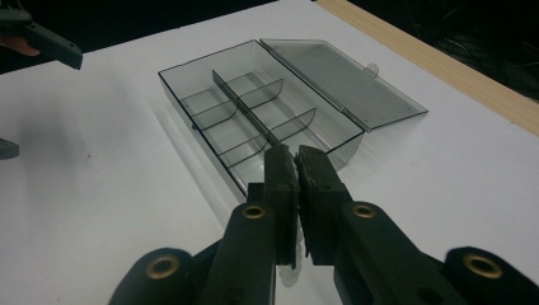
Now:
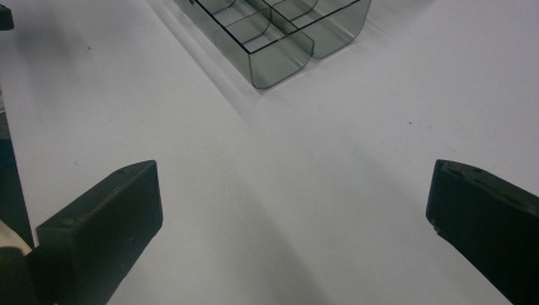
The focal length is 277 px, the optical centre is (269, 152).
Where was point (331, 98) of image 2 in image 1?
hidden
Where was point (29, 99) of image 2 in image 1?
[21, 212]
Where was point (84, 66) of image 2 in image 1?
[82, 176]
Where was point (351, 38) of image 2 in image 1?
[344, 163]
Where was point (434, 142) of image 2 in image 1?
hidden
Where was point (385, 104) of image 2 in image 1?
hidden
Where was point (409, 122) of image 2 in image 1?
hidden
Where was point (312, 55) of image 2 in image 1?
hidden
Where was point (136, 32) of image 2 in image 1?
[138, 139]
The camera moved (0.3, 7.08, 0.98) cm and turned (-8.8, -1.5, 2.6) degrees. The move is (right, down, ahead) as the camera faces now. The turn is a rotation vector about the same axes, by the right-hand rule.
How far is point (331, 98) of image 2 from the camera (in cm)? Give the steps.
Match in image 1: hidden, so can't triangulate
Depth by eye ≈ 22.6 cm
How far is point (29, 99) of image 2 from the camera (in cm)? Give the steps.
Match in image 1: (21, 212)
Lens distortion: small
Corrected for the turn = (21, 212) rotated by (8.8, 1.5, -2.6) degrees = (41, 178)
Shift in y = 178 - 99 = 79 px
Pixels from centre = 178 - 152 = 26 px
Depth = (focal length * move down - pixels from centre * move ahead) / shift = (277 * 7.08 - 26 * 0.98) / 79 = (1961.16 - 25.48) / 79 = 1935.68 / 79 = 24.5 cm
